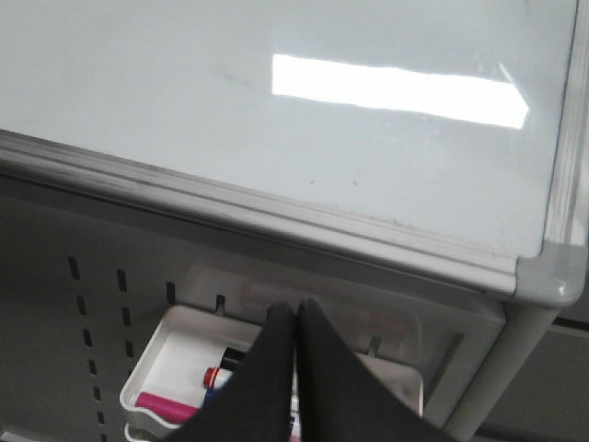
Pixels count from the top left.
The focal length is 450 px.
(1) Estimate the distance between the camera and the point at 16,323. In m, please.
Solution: 0.402 metres
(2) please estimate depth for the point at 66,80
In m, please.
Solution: 0.251 metres
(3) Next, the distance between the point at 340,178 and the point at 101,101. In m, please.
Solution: 0.137 metres
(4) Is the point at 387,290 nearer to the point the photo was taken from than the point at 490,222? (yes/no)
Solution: no
